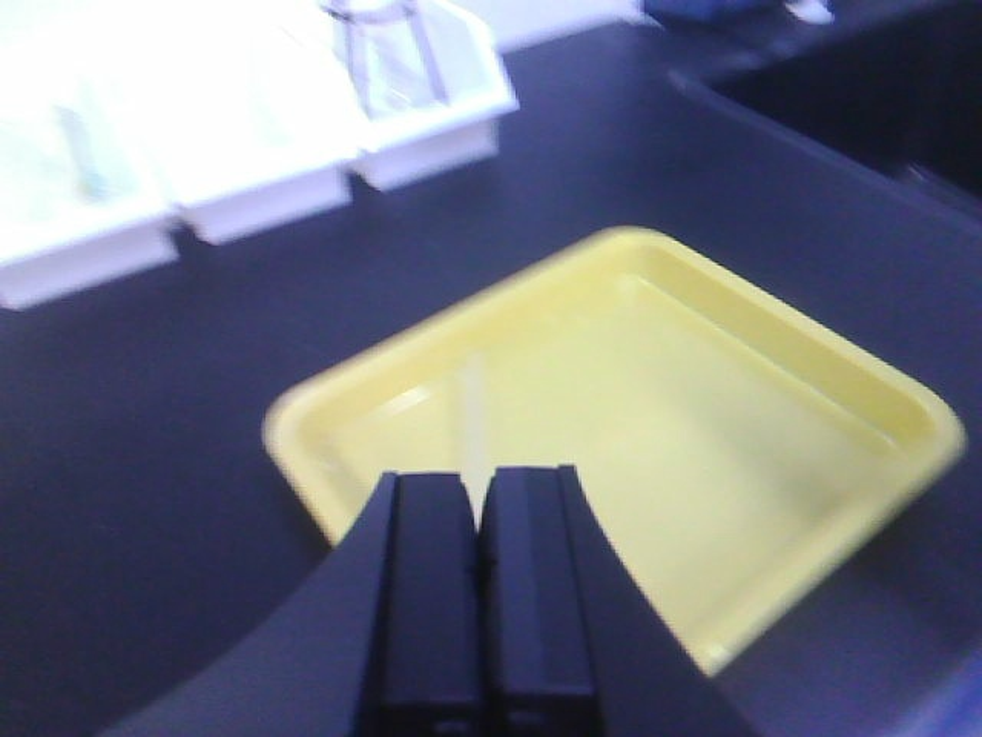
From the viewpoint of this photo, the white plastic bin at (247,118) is 75.4cm away.
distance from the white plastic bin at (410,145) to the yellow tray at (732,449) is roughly 38.8cm
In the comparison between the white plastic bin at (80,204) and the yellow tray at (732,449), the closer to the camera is the yellow tray.
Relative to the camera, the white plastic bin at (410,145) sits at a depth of 66.9cm.
